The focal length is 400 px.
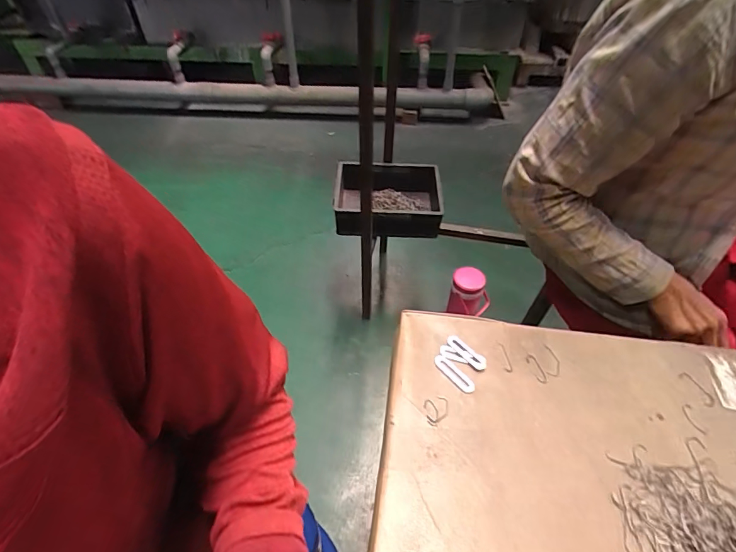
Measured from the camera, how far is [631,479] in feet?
1.297

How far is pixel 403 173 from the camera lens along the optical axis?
1.387 m

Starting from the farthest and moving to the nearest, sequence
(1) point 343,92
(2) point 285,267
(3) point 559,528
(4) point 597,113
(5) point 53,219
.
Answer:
1. (1) point 343,92
2. (2) point 285,267
3. (4) point 597,113
4. (3) point 559,528
5. (5) point 53,219

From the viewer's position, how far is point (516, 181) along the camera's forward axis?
1.705 ft

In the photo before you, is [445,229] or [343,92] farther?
[343,92]

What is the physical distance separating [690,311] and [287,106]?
2.471m

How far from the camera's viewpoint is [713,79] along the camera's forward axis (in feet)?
1.265

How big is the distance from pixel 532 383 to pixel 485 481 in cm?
13.0

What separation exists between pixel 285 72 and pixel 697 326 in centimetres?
260.9

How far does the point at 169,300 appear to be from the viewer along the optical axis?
0.175 metres

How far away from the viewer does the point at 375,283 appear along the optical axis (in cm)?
173.1

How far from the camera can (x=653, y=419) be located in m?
0.438

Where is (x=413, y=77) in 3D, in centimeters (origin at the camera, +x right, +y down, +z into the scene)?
(29.4, -129.5, 261.9)

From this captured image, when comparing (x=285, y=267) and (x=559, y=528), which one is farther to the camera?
(x=285, y=267)

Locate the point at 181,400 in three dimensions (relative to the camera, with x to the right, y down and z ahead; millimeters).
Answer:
(-104, 70, 225)

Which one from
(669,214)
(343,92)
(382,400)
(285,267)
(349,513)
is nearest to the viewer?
(669,214)

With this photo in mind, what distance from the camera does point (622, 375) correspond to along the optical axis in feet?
1.560

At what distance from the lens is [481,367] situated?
1.571 ft

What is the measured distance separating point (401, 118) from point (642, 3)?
2517 mm

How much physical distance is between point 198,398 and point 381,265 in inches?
60.92

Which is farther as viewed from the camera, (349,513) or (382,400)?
(382,400)

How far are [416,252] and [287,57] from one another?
1.601 metres

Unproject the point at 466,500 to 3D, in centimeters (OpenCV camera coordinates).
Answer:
(9.4, 21.5, 38.4)
